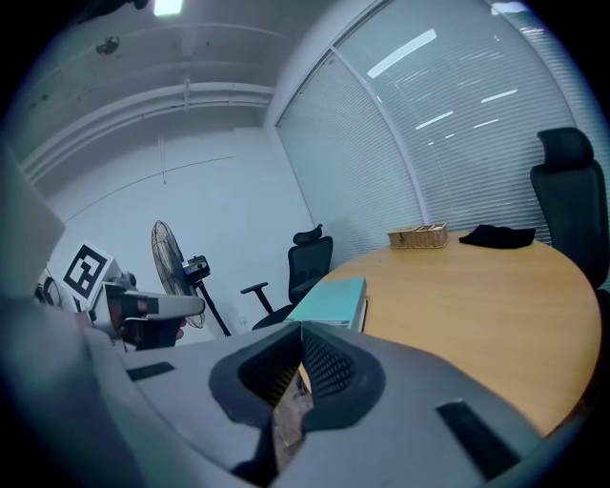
Operator: Find the depth of the point at (283, 295). Tell me briefly.
Robot: Estimated at 4.9 feet.
Operator: Which sits further from the lens, the book at (328, 301) or the point at (181, 161)? Answer in a sentence.
Robot: The point at (181, 161) is deeper.
Operator: distance from camera to the point at (262, 308)? Answer in a sentence.
Robot: The point at (262, 308) sits about 4.6 feet away.
Operator: Tell me the distance between the camera and the point at (327, 153). Tell me briefly.
Robot: Depth: 3.5 feet.
Operator: Between the point at (263, 153) and the point at (381, 254), what's closest to the camera? Answer in a sentence.
Robot: That's the point at (381, 254).
Operator: How far into the scene is the point at (304, 169), counting from the camera? Tell me briefly.
Robot: Somewhere near 4.4 feet.
Operator: Estimate the real-world distance between the book at (328, 301) and the point at (327, 153). Tell me briefly.
Robot: Looks like 3.9 feet.
